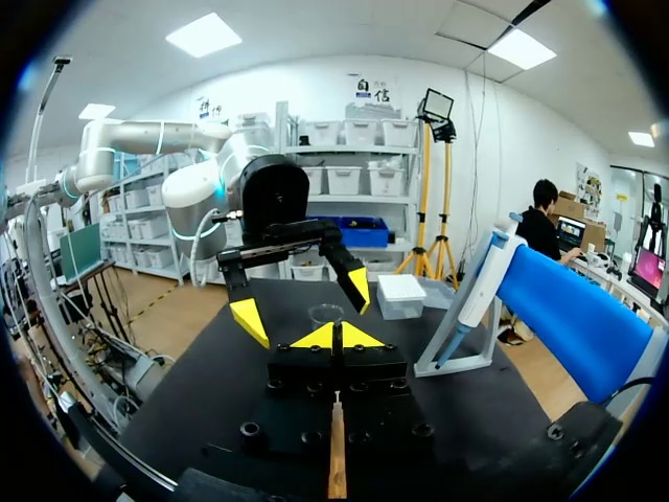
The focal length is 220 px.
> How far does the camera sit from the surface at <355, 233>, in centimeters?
178.0 centimeters.
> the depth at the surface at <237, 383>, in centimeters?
30.7 centimeters.
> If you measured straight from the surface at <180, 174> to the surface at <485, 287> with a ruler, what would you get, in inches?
17.6 inches.
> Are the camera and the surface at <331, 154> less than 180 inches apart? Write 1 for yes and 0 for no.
1
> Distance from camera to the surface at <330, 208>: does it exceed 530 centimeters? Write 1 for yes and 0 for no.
0
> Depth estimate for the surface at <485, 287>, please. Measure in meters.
0.207 meters.
